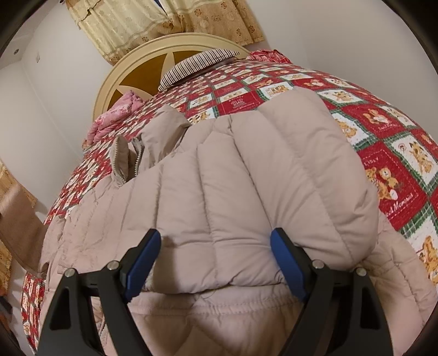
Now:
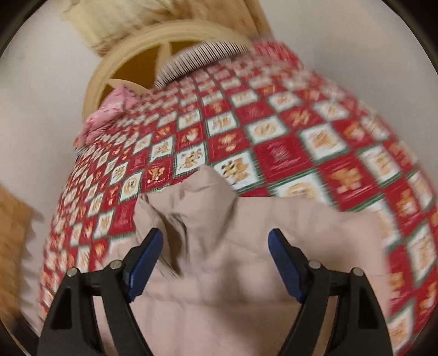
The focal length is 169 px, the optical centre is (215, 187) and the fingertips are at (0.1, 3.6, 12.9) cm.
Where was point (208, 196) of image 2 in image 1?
[165, 117]
